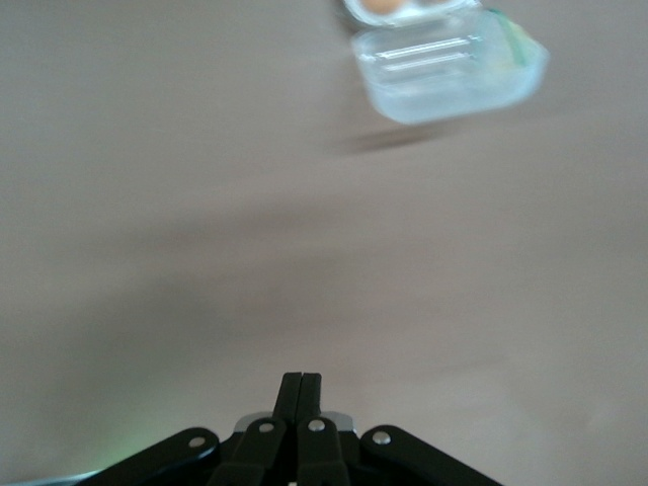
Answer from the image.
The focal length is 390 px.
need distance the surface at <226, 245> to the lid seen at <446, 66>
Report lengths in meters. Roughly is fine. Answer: I'd say 0.25 meters.
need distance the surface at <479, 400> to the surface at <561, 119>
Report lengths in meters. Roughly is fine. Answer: I'd say 0.31 meters.
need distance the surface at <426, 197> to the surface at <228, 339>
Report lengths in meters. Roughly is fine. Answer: I'd say 0.25 meters.
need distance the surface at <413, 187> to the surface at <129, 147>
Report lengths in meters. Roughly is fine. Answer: I'd say 0.26 meters.
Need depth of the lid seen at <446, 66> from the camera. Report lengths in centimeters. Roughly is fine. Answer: It's roughly 32 centimeters from the lens.
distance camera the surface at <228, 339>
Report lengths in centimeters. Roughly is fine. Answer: Approximately 41 centimeters.
